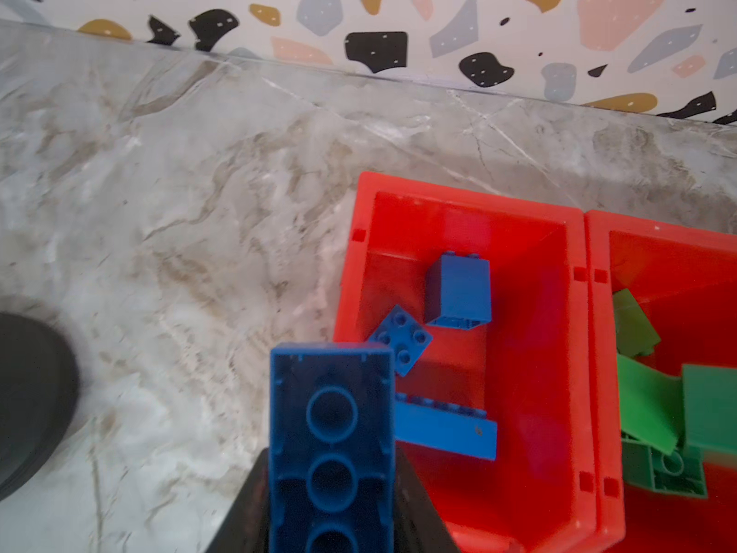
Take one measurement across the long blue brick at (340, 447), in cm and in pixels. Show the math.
Real size ≈ 3.0 cm
Edge pixels: (270, 447), (394, 447)
Size in pixels = 394 − 270 = 124 px
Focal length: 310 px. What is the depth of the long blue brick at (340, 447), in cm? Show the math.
Depth = focal length × real size / size in pixels = 310 × 3.0 / 124 = 7.5 cm
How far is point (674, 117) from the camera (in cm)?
29.6
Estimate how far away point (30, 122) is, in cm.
25.6
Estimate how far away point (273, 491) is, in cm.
7.4
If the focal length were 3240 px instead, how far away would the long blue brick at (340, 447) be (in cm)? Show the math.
Depth = focal length × real size / size in pixels = 3240 × 3.0 / 124 = 78.4 cm
